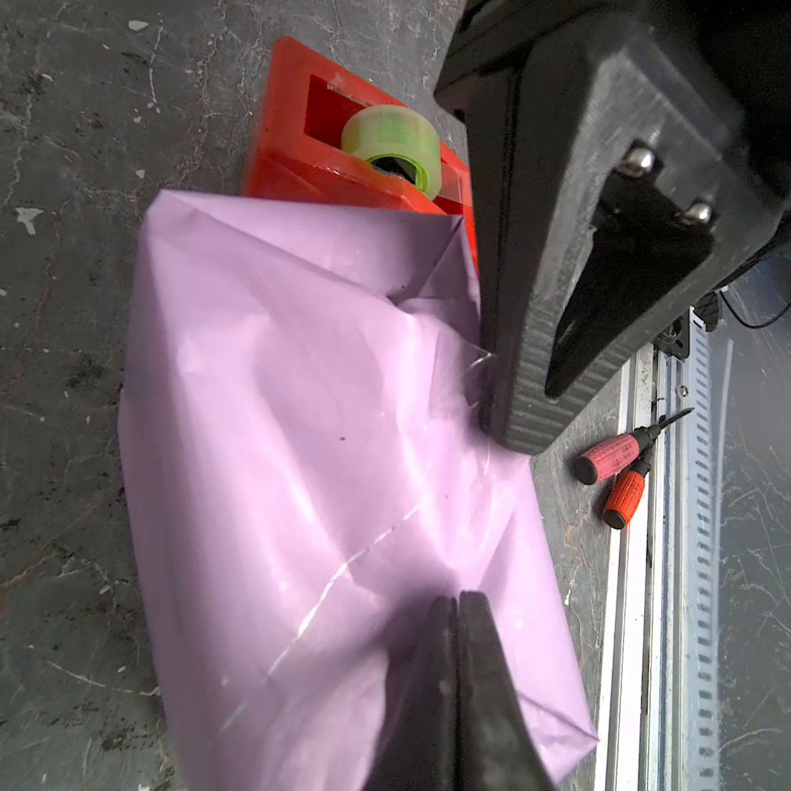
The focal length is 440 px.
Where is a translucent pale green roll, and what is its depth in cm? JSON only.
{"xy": [387, 136], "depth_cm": 19.5}
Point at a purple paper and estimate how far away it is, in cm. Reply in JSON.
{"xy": [325, 501], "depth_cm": 8.7}
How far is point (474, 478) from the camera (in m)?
0.104
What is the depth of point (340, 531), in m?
0.087
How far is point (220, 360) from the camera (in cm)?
8.3
